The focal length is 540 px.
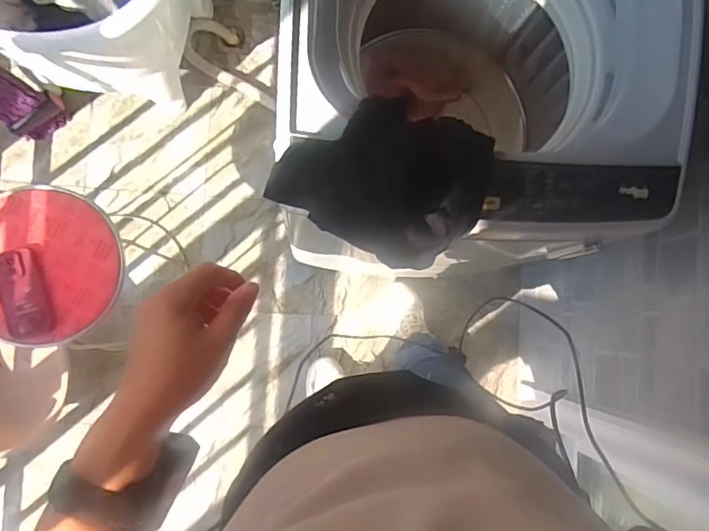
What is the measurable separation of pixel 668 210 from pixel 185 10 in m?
1.058

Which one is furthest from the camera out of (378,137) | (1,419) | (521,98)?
(1,419)

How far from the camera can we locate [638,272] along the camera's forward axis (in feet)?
3.000

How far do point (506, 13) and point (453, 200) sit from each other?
512mm

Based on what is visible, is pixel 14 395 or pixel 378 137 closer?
pixel 378 137

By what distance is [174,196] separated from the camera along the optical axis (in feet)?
4.538

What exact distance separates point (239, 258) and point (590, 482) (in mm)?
1039

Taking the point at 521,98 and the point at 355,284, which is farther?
the point at 355,284

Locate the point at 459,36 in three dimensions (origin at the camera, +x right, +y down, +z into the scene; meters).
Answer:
(0.194, -0.421, 1.008)

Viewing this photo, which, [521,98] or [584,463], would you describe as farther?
[584,463]

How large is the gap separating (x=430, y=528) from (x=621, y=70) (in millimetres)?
666

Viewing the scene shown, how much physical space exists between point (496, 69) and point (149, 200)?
2.864 ft

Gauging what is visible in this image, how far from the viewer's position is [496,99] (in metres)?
1.080

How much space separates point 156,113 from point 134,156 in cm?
12.0

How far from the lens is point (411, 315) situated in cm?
133.1

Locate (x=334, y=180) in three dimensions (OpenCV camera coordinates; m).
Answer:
(-0.021, -0.092, 0.591)

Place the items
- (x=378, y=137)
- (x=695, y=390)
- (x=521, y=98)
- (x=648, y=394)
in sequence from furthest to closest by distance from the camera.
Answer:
(x=521, y=98), (x=648, y=394), (x=695, y=390), (x=378, y=137)

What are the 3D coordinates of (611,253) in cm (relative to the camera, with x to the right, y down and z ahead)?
(47.9, -2.3, 99.7)

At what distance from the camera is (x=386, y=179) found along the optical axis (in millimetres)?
568

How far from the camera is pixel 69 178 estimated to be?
135.3cm

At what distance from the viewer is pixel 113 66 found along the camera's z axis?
1.081 metres

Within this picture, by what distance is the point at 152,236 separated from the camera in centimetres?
135.7

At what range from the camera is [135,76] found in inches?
44.61
